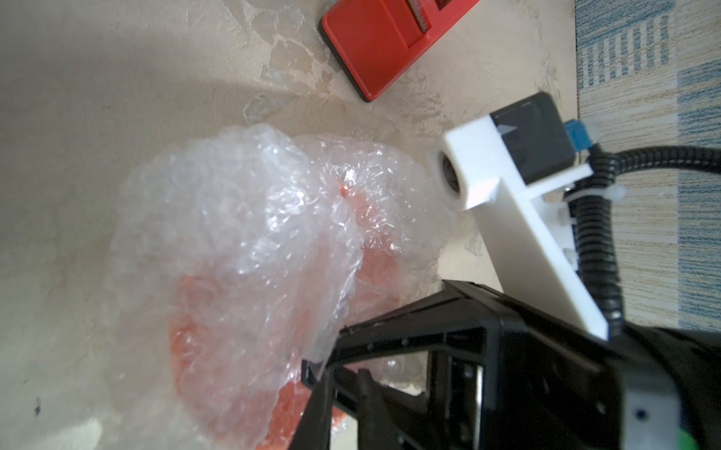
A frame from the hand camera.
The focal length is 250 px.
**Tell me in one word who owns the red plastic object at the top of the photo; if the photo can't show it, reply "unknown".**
Unknown

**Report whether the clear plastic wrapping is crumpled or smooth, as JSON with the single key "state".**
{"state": "crumpled"}

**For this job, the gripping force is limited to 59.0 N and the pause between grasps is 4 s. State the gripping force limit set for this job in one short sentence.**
The gripping force limit is 59.0 N.

**What's the camera depth reading for point x=550, y=228 in centimeters? Round it.**
10

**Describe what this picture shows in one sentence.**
A black robotic gripper with a white bracket and a black ribbed cable reaches toward crumpled clear plastic wrapping with something orange-red inside, on a worn pale surface with a red plastic object nearby.

